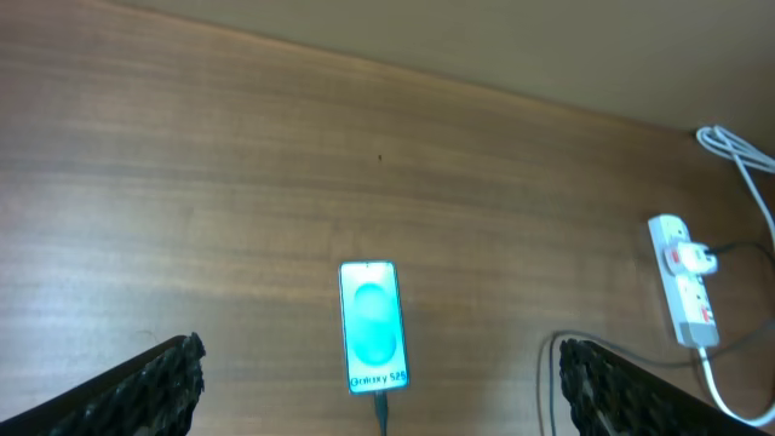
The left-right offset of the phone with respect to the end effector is 0.7 inches to the left.
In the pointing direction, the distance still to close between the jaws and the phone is 11.2 inches.
